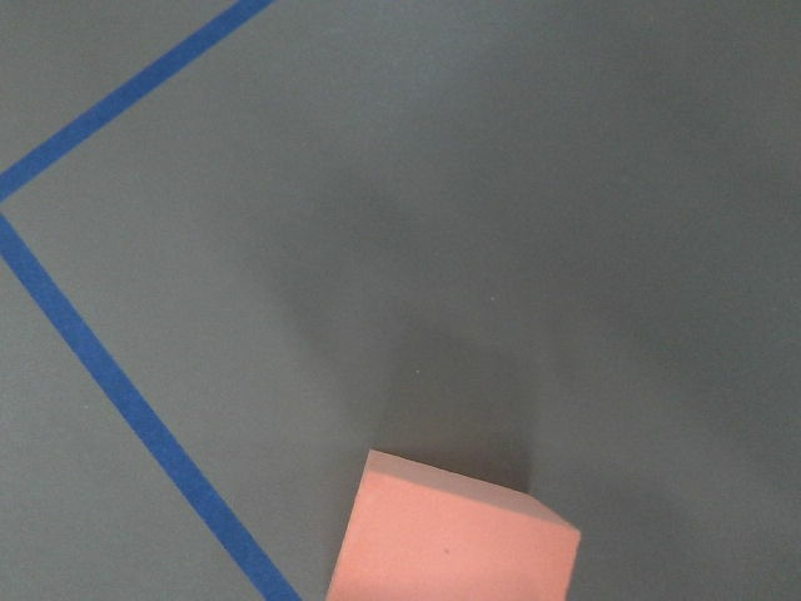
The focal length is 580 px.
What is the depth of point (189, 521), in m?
0.218
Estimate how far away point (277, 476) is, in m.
0.221
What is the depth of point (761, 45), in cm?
25.1
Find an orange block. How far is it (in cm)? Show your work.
Location: (451, 531)
Edge pixels: (348, 524), (569, 583)
Size in the image = √((569 − 348)² + (583 − 524)²) = 229 px
Real size ≈ 6.2 cm
Distance from the camera = focal length × real size ÷ size in the image = 580 × 6.2 ÷ 229 = 15.7 cm
